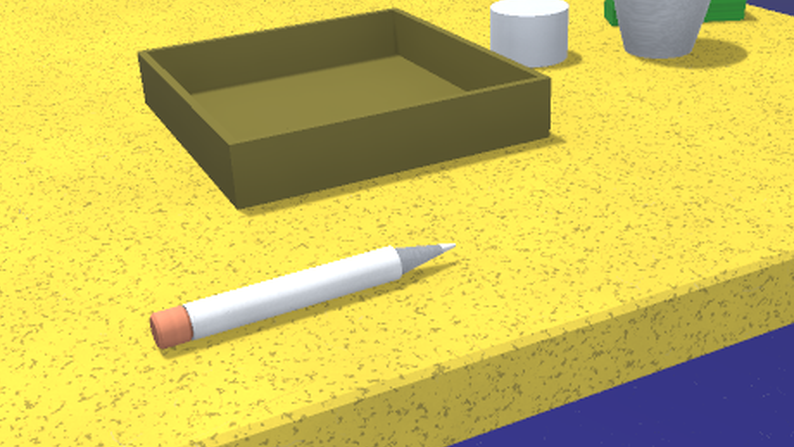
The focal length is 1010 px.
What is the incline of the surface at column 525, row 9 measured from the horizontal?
~1°
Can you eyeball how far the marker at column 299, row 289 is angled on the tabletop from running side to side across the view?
~28°
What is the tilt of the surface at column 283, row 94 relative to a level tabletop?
~0°
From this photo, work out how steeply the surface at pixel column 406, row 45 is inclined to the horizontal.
~89°
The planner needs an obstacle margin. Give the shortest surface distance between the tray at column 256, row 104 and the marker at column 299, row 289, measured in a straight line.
~73 millimeters
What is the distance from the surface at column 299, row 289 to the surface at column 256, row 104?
~197 millimeters
